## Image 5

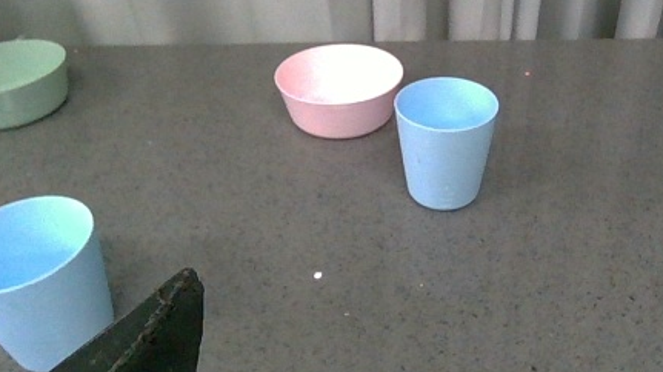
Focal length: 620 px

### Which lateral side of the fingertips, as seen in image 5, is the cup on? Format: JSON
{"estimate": "left"}

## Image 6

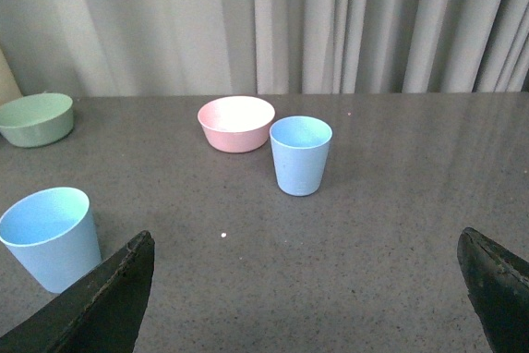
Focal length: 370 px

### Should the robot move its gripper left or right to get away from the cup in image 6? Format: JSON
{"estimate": "right"}

